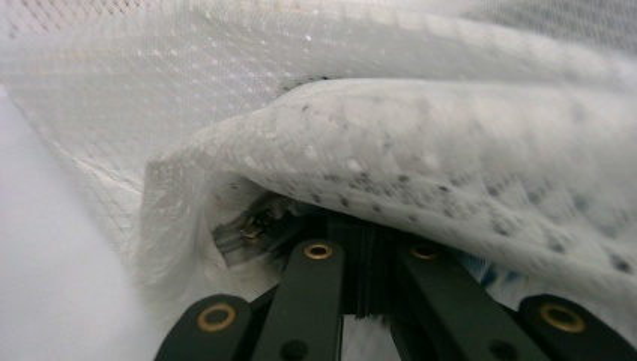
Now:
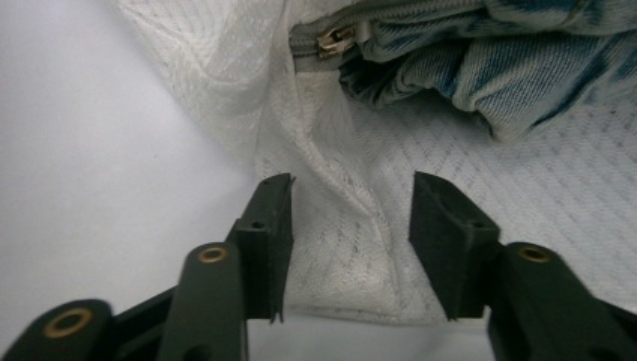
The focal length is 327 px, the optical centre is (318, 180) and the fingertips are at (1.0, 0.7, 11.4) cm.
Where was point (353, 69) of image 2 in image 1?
[284, 252]
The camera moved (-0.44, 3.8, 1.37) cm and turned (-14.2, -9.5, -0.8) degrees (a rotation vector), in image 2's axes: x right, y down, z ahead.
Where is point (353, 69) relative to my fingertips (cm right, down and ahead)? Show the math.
Same point in image 1: (284, 252)
Lens distortion: small
Corrected for the turn = (284, 252) rotated by (14.2, 9.5, 0.8) degrees = (338, 169)
Parallax in y = 169 - 69 = 100 px
Pixels from centre = 169 - 180 = -11 px
Depth = (focal length * move down - pixels from centre * move ahead) / parallax = (327 * 3.8 - (-11) * 1.37) / 100 = (1242.6 - (-15.07)) / 100 = 1257.67 / 100 = 12.6 cm
Right of the camera = (x - centre x) * depth / focal length = (353 - 318) * 12.6 / 327 = 1.3 cm
Down from the camera = (y - centre y) * depth / focal length = (69 - 180) * 12.6 / 327 = -4.3 cm
From the fingertips = (right, down, depth) - fingertips = (1.3, -4.3, 12.6) - (1.0, 0.7, 11.4) = (0.3, -5.0, 1.2) cm
Is that point where the fingertips would close? no
